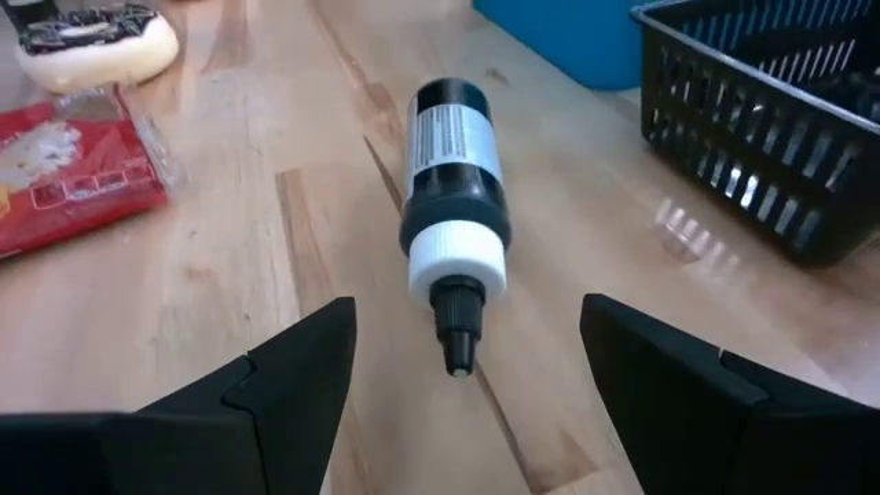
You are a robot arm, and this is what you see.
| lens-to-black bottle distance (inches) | 5 |
